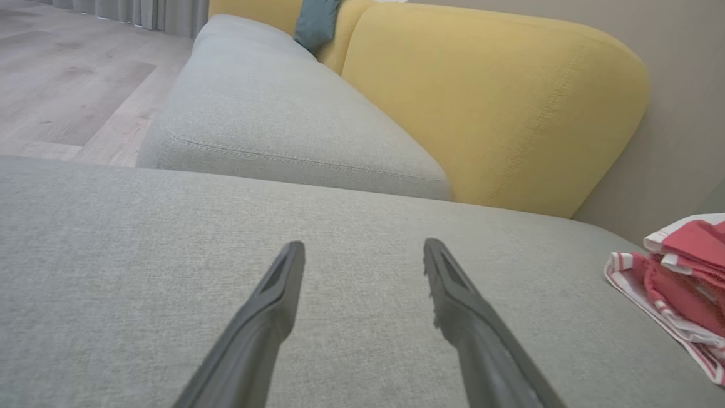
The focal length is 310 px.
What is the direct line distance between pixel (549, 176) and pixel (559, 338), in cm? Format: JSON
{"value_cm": 48.5}

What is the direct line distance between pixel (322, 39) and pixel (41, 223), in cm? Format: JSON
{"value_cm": 166.6}

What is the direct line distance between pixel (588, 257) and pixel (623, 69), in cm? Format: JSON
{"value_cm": 39.6}

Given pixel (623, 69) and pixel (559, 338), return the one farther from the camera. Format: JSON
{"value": "pixel (623, 69)"}

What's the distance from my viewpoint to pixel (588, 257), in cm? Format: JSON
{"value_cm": 38.3}

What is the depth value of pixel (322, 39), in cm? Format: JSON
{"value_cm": 161.0}

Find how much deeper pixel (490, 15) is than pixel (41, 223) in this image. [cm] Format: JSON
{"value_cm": 56.1}

